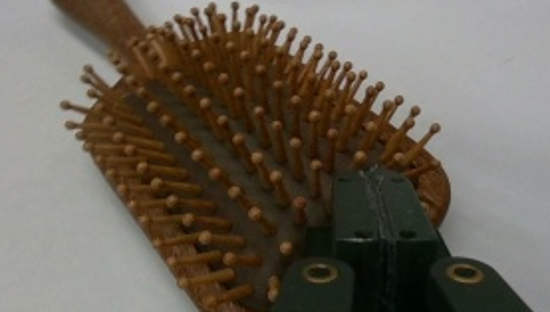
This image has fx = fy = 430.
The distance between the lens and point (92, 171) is 17.4 cm.
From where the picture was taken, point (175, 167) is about 13.1 cm away.
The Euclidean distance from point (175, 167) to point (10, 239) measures 7.3 cm.
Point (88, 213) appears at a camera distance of 16.1 cm.
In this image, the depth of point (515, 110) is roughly 15.5 cm.
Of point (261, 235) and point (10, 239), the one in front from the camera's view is point (261, 235).
